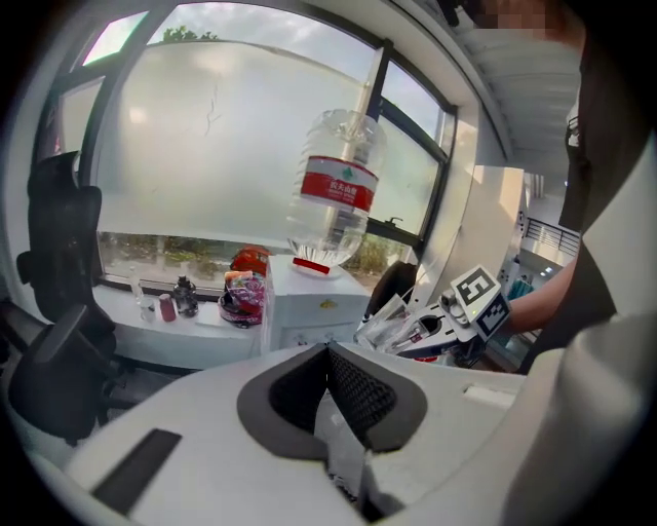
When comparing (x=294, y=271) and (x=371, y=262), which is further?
(x=371, y=262)

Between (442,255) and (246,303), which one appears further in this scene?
(442,255)

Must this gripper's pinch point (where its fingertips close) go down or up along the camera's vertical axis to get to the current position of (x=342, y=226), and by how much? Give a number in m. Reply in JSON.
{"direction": "up", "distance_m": 0.151}

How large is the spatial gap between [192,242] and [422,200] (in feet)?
5.783

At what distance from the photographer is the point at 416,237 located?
1286mm

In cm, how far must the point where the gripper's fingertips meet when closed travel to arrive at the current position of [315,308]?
30.5

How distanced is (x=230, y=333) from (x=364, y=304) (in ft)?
2.232

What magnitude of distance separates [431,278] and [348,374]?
147.3 cm

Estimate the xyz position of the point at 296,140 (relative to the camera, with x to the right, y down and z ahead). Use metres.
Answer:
(-0.178, -0.703, 0.732)

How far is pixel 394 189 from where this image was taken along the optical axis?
104.4cm

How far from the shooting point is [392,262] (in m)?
1.454

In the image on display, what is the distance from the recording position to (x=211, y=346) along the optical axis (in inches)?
24.82

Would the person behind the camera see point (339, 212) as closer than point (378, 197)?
Yes

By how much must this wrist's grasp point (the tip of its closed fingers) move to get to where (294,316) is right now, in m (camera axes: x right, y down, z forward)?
(-0.096, 0.085, 0.280)

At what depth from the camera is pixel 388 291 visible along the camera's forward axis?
3.759 ft

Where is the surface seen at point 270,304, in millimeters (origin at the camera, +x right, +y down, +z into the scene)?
(-161, 114, 415)

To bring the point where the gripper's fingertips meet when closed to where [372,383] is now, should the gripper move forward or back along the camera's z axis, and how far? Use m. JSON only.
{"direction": "back", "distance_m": 0.051}

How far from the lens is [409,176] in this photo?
1.041m

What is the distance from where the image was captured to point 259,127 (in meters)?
0.639

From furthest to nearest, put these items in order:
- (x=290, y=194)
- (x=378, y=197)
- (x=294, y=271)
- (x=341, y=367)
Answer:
1. (x=378, y=197)
2. (x=290, y=194)
3. (x=294, y=271)
4. (x=341, y=367)

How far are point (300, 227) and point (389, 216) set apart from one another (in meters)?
0.950

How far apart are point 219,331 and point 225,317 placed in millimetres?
80

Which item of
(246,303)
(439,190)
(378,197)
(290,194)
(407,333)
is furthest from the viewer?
(439,190)

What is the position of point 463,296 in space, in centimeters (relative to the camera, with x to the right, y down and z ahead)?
(20.8, 4.9, 19.0)

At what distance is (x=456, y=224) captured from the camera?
105.6 cm

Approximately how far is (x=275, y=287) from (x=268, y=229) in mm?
611

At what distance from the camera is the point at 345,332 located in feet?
1.692
